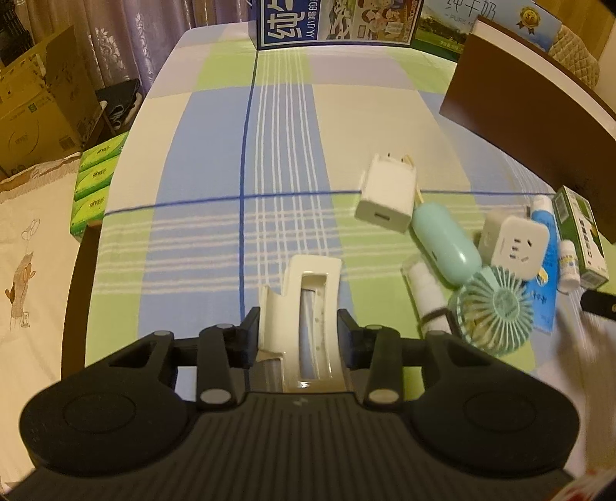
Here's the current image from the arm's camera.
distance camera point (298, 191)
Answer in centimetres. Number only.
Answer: 22.7
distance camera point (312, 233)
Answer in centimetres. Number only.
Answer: 20.9
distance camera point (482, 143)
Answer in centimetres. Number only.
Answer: 27.9
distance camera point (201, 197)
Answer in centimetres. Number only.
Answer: 22.0
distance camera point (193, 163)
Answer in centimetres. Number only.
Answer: 23.8
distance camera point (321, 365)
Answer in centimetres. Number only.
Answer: 14.0
